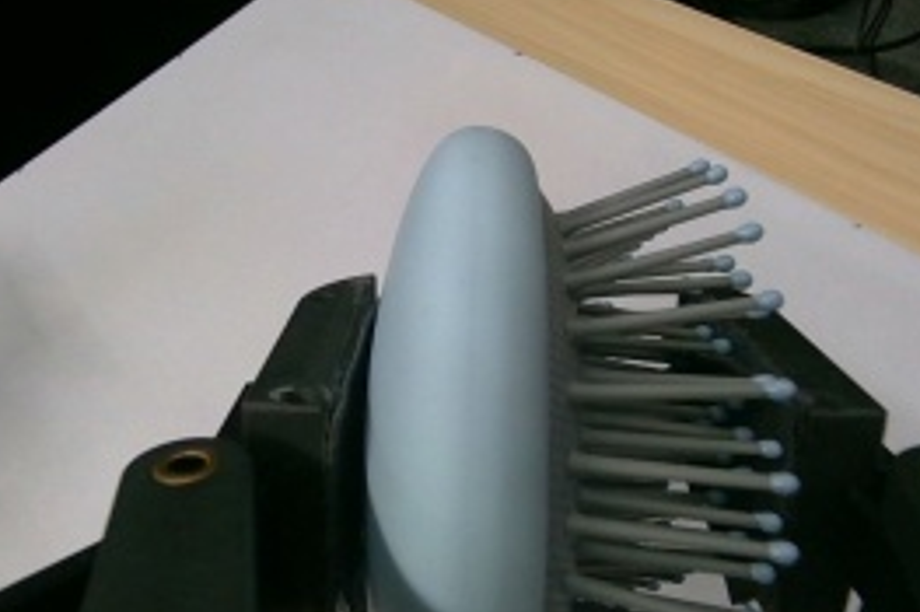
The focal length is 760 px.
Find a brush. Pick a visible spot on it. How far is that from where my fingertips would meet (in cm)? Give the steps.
Where the fingertips would meet: at (510, 324), depth: about 11.2 cm
Brush: at (582, 484), depth: about 8.1 cm
Ahead = object depth - fingertip depth = 8.1 - 11.2 = -3.1 cm
Right of the fingertips: about 0.5 cm
Down from the fingertips: about 1.5 cm
Straight-line distance = sqrt(ahead^2 + right^2 + down^2) = sqrt((-3.1)^2 + 0.5^2 + 1.5^2) = 3.5 cm
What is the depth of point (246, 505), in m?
0.063
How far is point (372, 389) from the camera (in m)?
0.076
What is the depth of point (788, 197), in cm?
32.3
